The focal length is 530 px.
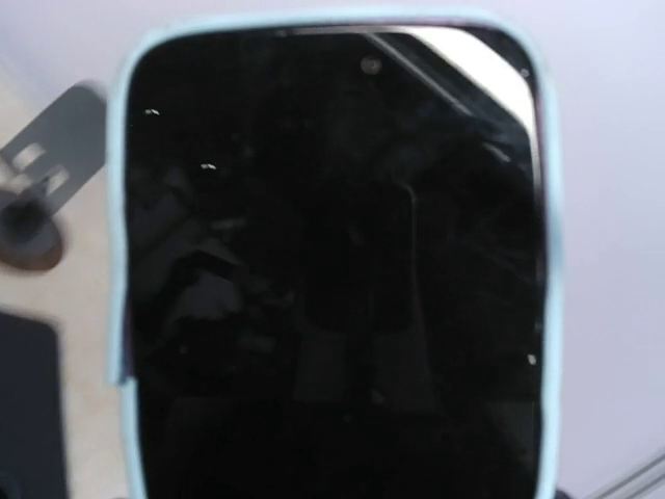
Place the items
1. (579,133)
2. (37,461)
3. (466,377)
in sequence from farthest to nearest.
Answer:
(579,133), (37,461), (466,377)

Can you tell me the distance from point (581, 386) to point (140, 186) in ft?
2.033

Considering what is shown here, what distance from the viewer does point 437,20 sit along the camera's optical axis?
8.0cm

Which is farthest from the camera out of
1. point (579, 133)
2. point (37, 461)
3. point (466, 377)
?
point (579, 133)

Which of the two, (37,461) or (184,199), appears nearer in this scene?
(184,199)

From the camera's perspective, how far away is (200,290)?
0.084 m

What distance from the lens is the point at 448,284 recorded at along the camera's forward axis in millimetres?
79

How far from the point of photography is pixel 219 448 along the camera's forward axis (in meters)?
0.082

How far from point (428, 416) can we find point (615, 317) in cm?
56.1

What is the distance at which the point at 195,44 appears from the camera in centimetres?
8.4

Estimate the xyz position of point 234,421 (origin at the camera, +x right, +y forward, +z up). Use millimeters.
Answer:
(-15, 82, -27)

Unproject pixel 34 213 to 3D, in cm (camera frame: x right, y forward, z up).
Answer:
(-21.6, 36.2, 2.7)

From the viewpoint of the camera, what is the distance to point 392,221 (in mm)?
80

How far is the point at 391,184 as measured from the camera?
80 millimetres

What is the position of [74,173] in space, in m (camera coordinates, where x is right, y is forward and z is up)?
(-0.191, 0.375, 0.058)

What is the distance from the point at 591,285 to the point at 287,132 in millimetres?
545

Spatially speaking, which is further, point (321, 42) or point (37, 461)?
point (37, 461)

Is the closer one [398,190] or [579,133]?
[398,190]

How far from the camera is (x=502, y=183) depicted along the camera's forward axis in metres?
0.078

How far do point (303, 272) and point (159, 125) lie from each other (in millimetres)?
34

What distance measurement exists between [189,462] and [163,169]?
0.048 metres

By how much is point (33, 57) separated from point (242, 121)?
0.600 meters

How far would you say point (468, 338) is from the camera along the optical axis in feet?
0.257
